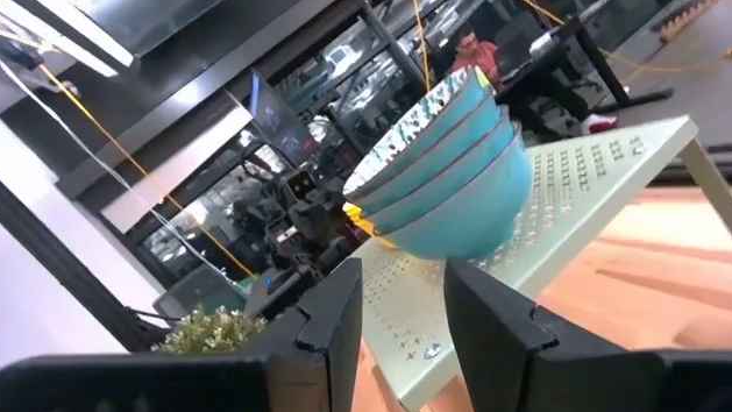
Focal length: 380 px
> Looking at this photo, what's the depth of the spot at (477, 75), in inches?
I'd estimate 8.9 in.
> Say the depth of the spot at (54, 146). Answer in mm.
Around 3268 mm.
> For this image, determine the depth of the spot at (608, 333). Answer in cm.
Roughly 32.1 cm from the viewpoint.
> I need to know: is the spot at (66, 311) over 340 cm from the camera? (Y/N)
N
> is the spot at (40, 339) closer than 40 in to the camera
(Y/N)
N
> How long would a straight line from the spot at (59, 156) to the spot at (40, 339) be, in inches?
Around 70.9 in.
